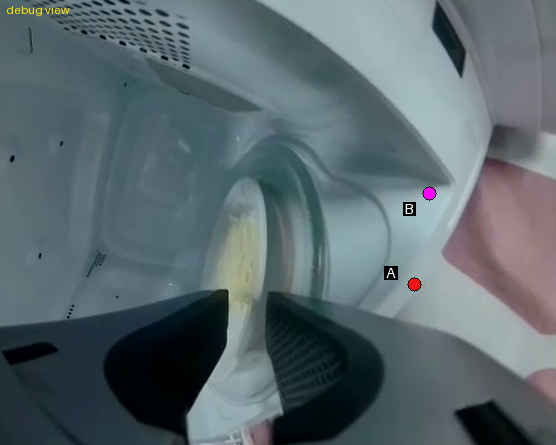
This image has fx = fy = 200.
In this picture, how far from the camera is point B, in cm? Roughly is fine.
7 cm

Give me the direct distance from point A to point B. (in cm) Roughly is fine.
4 cm

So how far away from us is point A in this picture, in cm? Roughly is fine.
9 cm

